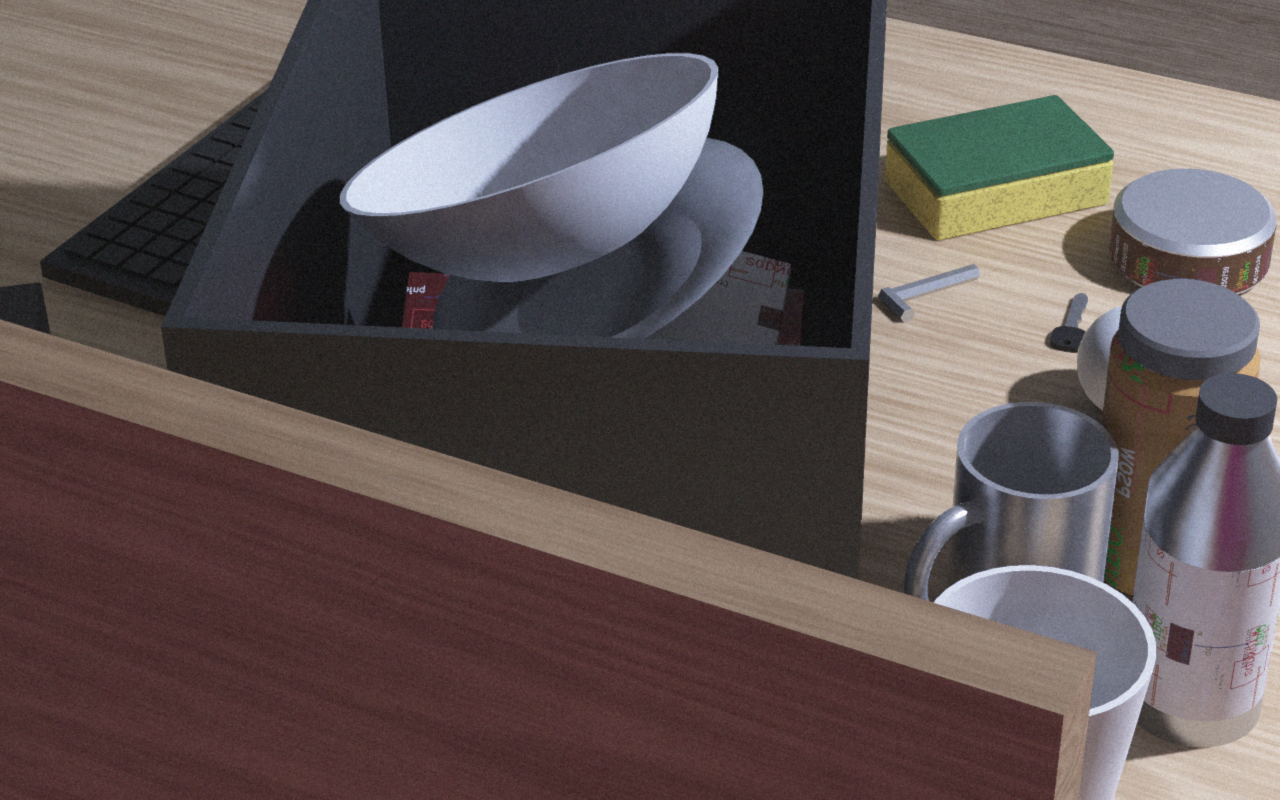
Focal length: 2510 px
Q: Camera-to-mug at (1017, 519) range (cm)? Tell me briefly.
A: 104.9 centimeters.
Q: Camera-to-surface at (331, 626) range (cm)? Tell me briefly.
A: 57.1 centimeters.
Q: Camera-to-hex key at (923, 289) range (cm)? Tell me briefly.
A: 132.2 centimeters.
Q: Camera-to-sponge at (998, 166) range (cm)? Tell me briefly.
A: 136.5 centimeters.
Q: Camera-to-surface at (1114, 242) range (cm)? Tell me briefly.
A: 133.6 centimeters.
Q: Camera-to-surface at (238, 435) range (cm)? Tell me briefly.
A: 55.9 centimeters.
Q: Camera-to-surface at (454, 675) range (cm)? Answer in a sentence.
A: It's about 56.0 centimeters away.
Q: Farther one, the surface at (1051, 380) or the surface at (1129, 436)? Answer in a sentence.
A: My answer is the surface at (1051, 380).
